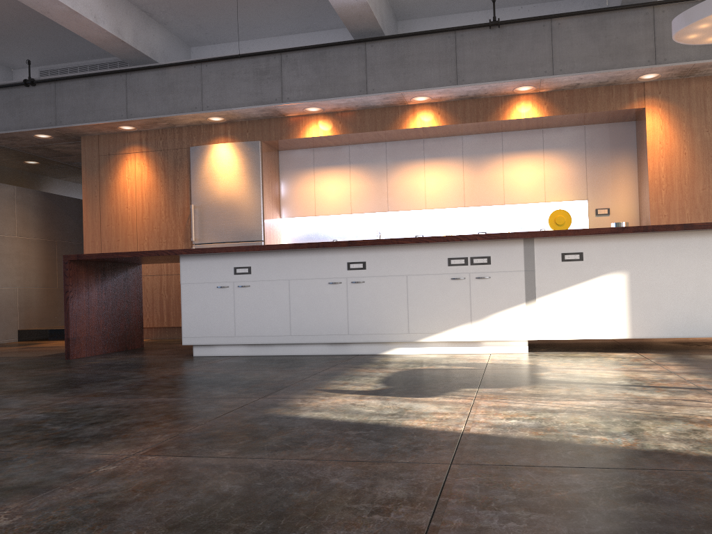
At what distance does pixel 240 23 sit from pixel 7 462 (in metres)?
6.91

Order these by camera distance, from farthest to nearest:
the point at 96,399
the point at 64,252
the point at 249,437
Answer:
the point at 64,252, the point at 96,399, the point at 249,437

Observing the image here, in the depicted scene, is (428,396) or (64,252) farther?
(64,252)

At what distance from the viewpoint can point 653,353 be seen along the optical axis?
4624mm

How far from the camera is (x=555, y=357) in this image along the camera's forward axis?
4.61m

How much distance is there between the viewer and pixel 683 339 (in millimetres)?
5633

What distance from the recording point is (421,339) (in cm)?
508

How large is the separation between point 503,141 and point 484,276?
124 inches

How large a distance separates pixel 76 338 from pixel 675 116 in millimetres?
6494

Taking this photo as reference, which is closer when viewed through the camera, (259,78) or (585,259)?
(585,259)

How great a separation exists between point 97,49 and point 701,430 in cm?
881

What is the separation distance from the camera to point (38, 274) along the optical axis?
8.84m

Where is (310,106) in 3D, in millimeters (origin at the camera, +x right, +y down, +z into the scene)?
(-841, -2031, 7199)

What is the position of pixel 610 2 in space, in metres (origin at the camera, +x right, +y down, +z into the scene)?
(2.63, -3.21, 7.12)

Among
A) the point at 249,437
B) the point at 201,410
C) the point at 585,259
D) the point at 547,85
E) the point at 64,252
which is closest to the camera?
the point at 249,437

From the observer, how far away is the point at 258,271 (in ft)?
17.7

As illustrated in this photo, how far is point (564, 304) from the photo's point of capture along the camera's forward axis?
484 cm

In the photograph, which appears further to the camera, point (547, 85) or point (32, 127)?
point (32, 127)

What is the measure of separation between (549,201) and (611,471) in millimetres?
6020

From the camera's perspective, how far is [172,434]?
242cm

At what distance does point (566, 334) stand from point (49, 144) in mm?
7497

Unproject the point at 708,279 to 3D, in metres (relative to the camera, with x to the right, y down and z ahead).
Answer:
(2.45, 0.00, 4.62)

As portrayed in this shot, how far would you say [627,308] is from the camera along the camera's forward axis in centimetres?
474
